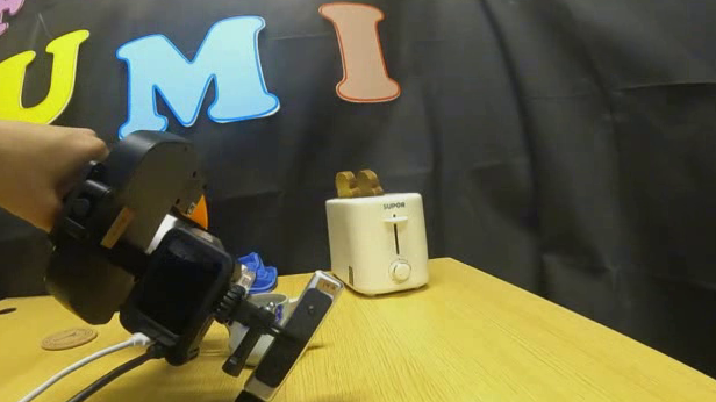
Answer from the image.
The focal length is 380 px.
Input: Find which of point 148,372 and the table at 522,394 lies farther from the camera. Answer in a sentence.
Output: Seen from the camera, of point 148,372 and the table at 522,394 the further one is point 148,372.
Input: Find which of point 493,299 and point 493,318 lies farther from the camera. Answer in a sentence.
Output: Seen from the camera, of point 493,299 and point 493,318 the further one is point 493,299.
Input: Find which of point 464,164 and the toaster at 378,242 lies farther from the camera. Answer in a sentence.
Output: Seen from the camera, of point 464,164 and the toaster at 378,242 the further one is point 464,164.
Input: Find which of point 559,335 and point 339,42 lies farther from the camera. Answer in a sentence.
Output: Seen from the camera, of point 559,335 and point 339,42 the further one is point 339,42.
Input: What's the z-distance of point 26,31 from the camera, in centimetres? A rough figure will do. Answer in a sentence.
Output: Seen from the camera, point 26,31 lies at a depth of 62 centimeters.
